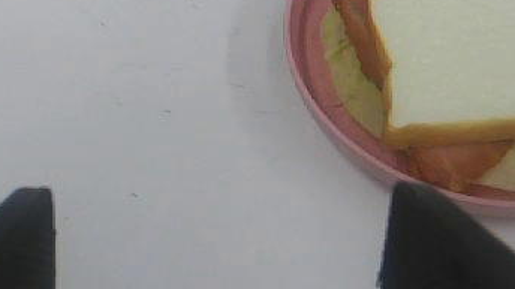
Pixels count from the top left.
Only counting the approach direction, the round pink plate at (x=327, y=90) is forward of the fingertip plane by 26.9cm.
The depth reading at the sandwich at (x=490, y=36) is 37.6cm.
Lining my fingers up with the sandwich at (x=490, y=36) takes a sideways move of 14.1cm right.
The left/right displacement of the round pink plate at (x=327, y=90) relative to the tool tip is 6.4cm right.
